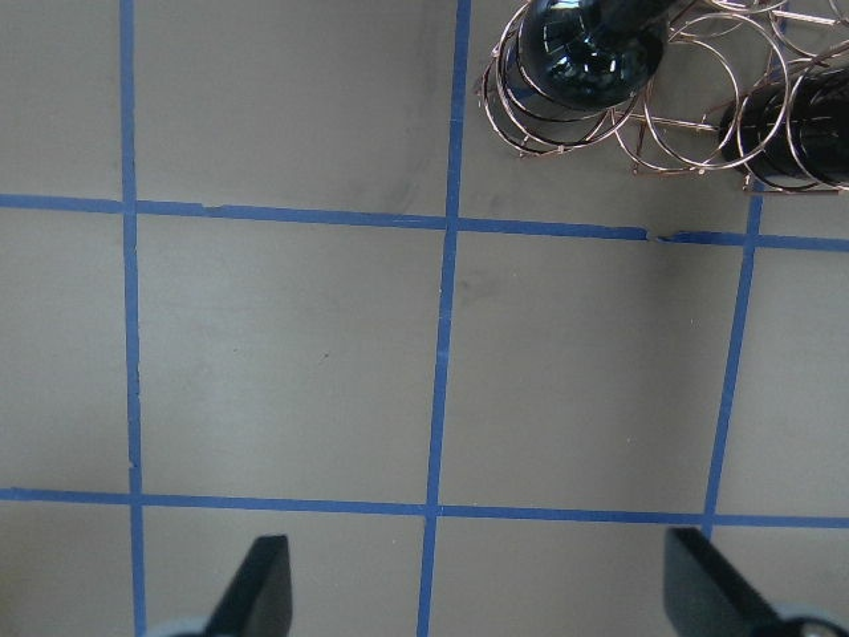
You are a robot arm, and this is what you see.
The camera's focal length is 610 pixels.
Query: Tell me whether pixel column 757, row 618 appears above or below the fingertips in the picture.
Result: Below
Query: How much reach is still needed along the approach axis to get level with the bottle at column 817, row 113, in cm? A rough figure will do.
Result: Approx. 20 centimetres
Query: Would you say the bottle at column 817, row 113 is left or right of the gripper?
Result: Right
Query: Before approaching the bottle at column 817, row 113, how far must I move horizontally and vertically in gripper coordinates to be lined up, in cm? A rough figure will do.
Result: Right: 21 centimetres / up: 16 centimetres
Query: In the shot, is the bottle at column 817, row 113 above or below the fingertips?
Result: Above
